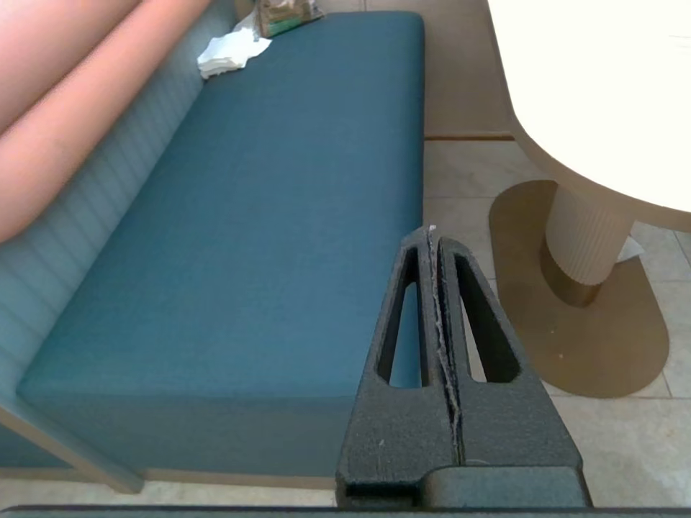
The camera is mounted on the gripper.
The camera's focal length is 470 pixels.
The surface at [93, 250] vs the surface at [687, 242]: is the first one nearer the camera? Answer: Yes
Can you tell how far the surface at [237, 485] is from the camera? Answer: Relative to the camera, the surface at [237, 485] sits at a depth of 855 millimeters.
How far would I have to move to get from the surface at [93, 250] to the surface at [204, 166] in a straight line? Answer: The Euclidean distance from the surface at [93, 250] to the surface at [204, 166] measures 234 millimeters.
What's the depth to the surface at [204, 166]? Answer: By my estimate, the surface at [204, 166] is 852 millimeters from the camera.
